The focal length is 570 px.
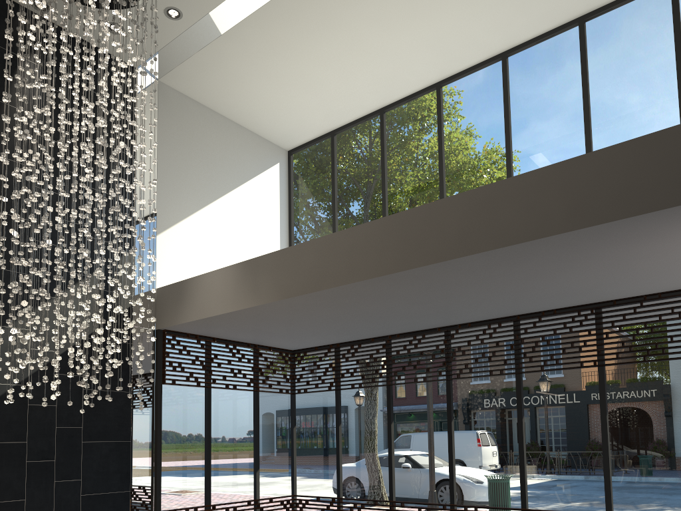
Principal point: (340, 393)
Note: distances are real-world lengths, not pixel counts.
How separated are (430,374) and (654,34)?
13.6 feet

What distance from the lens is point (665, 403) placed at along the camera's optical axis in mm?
5475

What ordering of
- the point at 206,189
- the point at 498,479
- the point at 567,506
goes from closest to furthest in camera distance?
the point at 567,506 → the point at 498,479 → the point at 206,189

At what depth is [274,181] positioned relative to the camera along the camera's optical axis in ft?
28.3

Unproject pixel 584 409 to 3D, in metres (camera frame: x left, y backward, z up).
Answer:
(-2.52, -5.94, -0.17)

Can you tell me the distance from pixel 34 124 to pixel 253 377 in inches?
157

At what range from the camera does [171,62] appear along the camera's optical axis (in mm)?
6797

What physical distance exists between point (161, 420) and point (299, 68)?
14.9ft

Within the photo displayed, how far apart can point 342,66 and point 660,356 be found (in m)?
4.91

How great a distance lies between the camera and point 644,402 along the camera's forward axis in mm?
5588

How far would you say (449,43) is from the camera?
6548 mm

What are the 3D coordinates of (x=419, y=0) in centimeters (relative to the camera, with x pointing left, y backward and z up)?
(-82, -591, 404)

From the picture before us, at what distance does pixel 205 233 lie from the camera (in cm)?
753

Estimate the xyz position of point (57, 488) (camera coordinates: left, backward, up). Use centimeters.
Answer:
(287, -582, -96)

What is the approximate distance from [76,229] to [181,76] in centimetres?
246

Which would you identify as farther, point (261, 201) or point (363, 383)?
point (261, 201)

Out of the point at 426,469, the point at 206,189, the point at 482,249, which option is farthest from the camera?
the point at 206,189

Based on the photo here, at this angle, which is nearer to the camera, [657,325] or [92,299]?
[657,325]

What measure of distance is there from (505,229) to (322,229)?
465 cm

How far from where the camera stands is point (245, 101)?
7585mm

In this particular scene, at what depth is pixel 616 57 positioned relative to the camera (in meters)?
5.93

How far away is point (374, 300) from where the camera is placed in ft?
18.4

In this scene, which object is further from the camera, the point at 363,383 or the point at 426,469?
the point at 363,383
